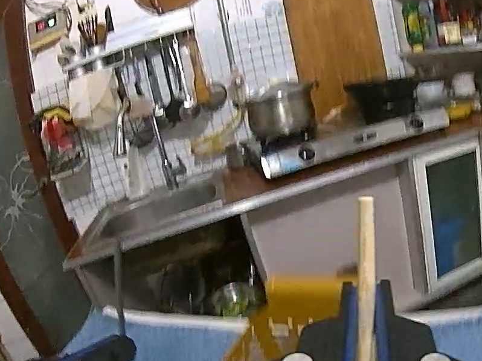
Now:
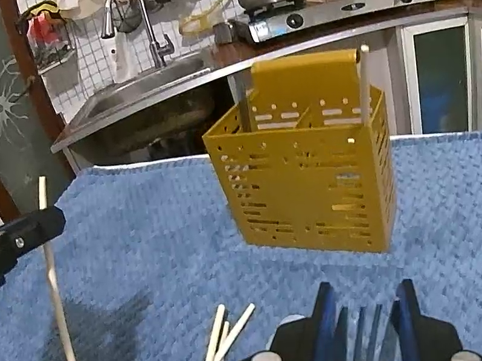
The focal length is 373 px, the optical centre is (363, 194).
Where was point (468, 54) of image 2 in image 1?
[480, 181]
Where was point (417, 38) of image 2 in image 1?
[429, 168]
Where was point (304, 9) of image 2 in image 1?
[315, 141]
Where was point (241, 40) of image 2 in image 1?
[253, 167]
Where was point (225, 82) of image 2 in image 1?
[237, 218]
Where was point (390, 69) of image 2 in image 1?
[403, 201]
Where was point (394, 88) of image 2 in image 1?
[407, 221]
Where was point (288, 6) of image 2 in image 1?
[300, 136]
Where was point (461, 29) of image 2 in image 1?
[472, 155]
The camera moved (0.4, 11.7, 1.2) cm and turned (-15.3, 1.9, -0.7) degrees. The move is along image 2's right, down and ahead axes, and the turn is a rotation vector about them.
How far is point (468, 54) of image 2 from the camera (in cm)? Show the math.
Same point in image 1: (480, 181)
Lens distortion: too large to triangulate
Depth by eye ≈ 135.5 cm
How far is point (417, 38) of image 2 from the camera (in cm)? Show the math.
Same point in image 1: (429, 168)
Lens distortion: too large to triangulate
Depth by eye ≈ 123.2 cm
